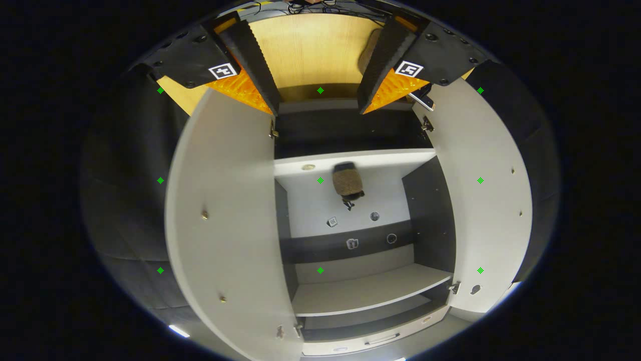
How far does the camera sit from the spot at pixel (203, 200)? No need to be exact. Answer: 12 cm
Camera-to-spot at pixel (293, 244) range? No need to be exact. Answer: 55 cm
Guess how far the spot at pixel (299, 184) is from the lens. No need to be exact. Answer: 54 cm
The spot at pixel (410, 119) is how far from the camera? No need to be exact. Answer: 46 cm
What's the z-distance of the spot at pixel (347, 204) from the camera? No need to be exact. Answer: 60 cm
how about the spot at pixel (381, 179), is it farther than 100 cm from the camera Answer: no
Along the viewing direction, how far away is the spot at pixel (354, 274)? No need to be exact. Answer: 51 cm
